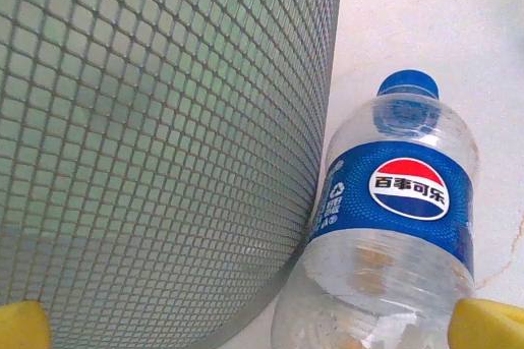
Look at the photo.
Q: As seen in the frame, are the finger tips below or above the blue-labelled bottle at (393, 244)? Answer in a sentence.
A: The finger tips appear below the blue-labelled bottle at (393, 244) in the frame.
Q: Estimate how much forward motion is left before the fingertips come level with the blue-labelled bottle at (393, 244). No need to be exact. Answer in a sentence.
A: The fingertips would draw even with the blue-labelled bottle at (393, 244) after a forward move of 3cm.
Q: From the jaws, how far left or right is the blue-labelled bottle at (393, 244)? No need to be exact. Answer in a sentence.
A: The TCP must translate sideways to align with the blue-labelled bottle at (393, 244), by 4cm right.
